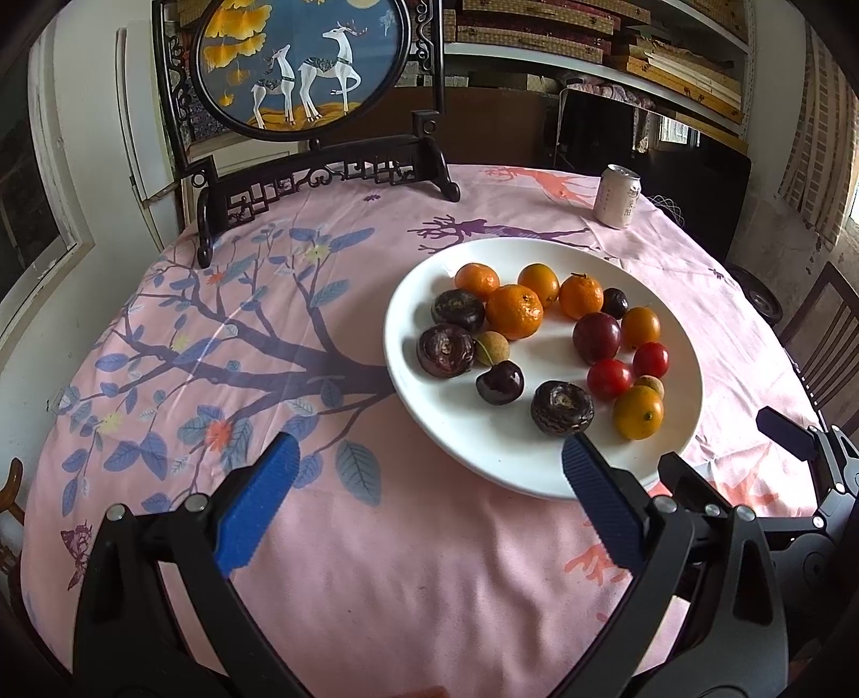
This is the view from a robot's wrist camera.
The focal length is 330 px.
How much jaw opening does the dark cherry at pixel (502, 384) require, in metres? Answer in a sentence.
To fit around the dark cherry at pixel (502, 384), the fingers should spread 0.030 metres.

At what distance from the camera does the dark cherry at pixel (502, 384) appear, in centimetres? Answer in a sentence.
The distance from the camera to the dark cherry at pixel (502, 384) is 20.1 centimetres.

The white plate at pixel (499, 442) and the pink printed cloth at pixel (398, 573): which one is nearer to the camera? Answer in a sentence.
In the comparison between the white plate at pixel (499, 442) and the pink printed cloth at pixel (398, 573), the closer to the camera is the pink printed cloth.

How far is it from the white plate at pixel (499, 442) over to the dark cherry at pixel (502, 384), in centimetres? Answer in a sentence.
A straight line from the white plate at pixel (499, 442) to the dark cherry at pixel (502, 384) would be 3.6 centimetres long.

